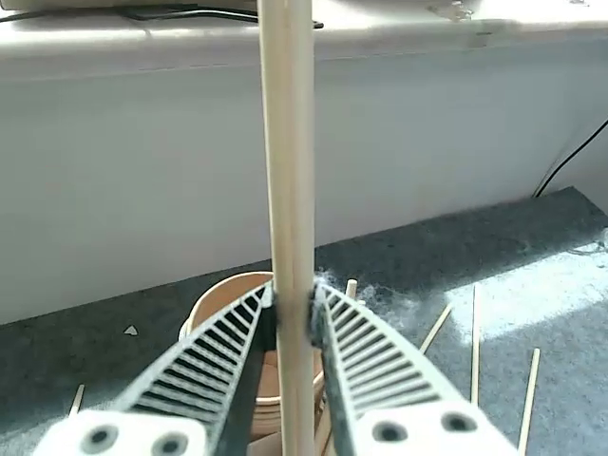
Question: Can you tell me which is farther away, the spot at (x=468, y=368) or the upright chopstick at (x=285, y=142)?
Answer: the spot at (x=468, y=368)

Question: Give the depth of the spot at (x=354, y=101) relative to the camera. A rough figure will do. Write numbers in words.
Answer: thirty-nine centimetres

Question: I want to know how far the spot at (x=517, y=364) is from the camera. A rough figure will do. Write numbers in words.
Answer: forty-three centimetres

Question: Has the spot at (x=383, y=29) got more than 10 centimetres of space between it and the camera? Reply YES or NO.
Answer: YES

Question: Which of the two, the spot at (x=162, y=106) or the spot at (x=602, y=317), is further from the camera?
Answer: the spot at (x=602, y=317)

